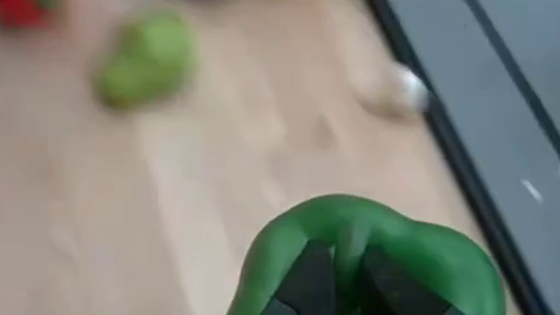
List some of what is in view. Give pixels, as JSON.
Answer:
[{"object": "dark green pepper", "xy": [434, 264]}]

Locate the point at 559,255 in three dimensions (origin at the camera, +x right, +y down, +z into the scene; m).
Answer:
(0.940, 0.327, 1.406)

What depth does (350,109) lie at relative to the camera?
49.4cm

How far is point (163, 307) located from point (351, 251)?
310mm

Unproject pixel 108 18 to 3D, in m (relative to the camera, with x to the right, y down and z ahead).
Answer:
(-0.180, -0.146, 0.497)

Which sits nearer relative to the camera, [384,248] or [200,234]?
[384,248]

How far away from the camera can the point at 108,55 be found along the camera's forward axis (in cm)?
47.5

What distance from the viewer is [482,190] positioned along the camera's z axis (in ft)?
1.493

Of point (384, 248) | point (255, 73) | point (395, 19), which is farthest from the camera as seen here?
point (395, 19)

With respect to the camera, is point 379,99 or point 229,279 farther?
point 379,99

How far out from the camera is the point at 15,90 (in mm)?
442

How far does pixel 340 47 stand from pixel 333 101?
0.257 ft

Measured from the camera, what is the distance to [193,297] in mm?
378

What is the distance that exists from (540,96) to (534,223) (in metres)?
0.574

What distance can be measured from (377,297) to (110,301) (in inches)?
13.41

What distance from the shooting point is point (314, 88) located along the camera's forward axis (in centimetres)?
49.9

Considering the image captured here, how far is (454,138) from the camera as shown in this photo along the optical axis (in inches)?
18.89

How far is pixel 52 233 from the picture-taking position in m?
0.387
